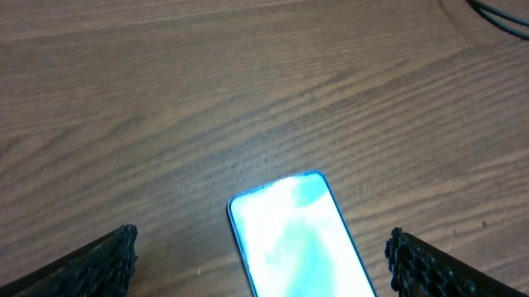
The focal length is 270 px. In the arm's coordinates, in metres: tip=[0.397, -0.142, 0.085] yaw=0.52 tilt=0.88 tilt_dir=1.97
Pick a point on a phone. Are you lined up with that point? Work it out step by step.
Phone: pixel (302, 261)
Going straight down, the gripper lands at: (243, 254)
Gap right in the picture ≈ 0.038 m
Gap up in the picture ≈ -0.004 m
Picture right, in the arm's axes = (cos(yaw), sin(yaw)) = (cos(0.52), sin(0.52)) = (0.868, 0.497)
Picture up, in the arm's axes = (-sin(yaw), cos(yaw)) = (-0.497, 0.868)
Move = gap right * picture right + gap up * picture up = 0.038 * (0.868, 0.497) + (-0.004) * (-0.497, 0.868) = (0.035, 0.015) m
Goal = tip + move = (0.397, -0.142) + (0.035, 0.015) = (0.432, -0.127) m
Length of the move = sqrt(0.035^2 + 0.015^2) = 0.038 m
Lined up (within 0.02 m)? 0.038 >= 0.02, so no
